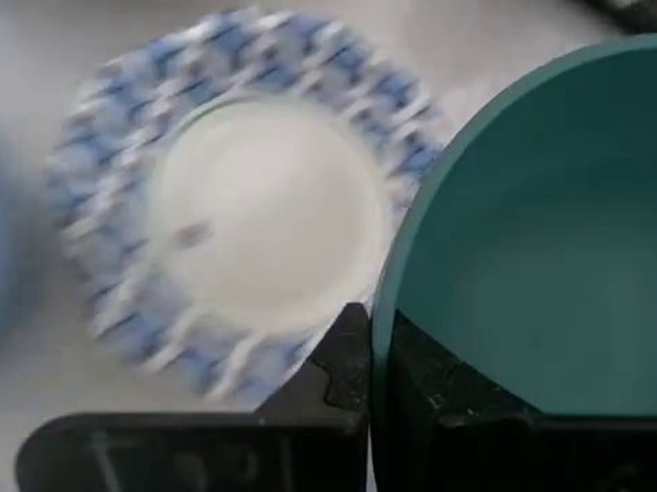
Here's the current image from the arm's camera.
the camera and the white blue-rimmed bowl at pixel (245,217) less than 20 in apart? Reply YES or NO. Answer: YES
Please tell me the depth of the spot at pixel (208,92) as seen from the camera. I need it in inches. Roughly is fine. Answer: Approximately 10 in.
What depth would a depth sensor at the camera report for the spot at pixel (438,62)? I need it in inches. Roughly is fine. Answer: About 13 in.
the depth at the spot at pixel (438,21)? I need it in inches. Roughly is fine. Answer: 14 in.
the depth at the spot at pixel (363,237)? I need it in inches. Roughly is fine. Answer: 10 in from the camera.
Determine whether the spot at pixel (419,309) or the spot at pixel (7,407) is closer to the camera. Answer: The closer one is the spot at pixel (419,309).
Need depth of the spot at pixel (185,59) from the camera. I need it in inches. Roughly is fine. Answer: It's 10 in away.
